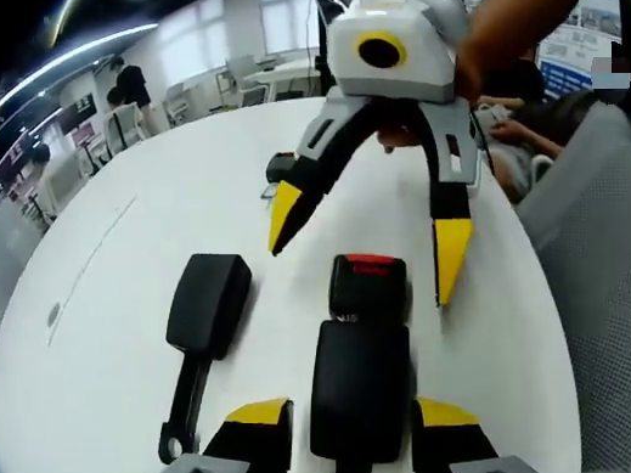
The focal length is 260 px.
- depth of the surface at 189,444: 4.3 inches.
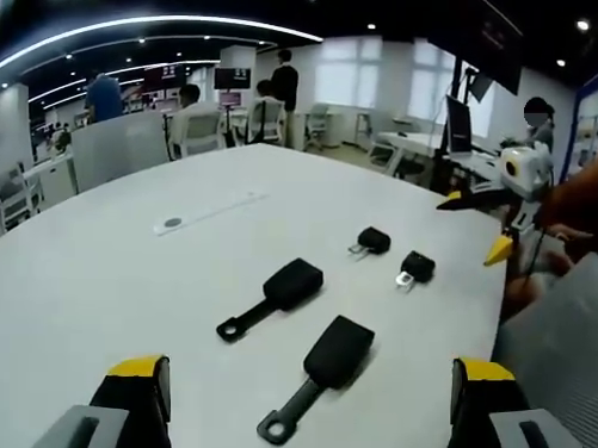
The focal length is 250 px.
- depth of the surface at 299,263: 13.4 inches.
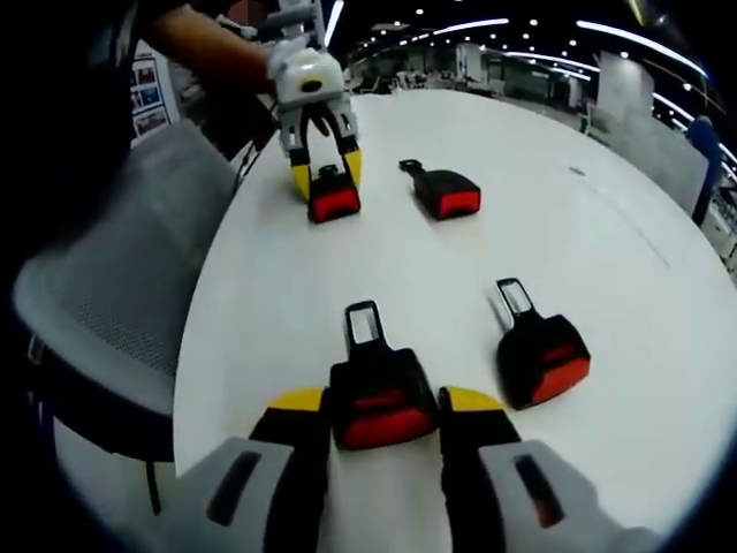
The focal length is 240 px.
- depth of the surface at 567,355: 3.6 inches.
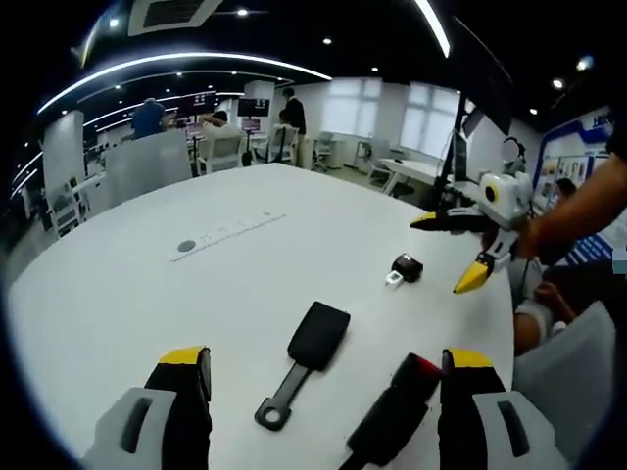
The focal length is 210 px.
- depth of the surface at 285,265: 13.5 inches.
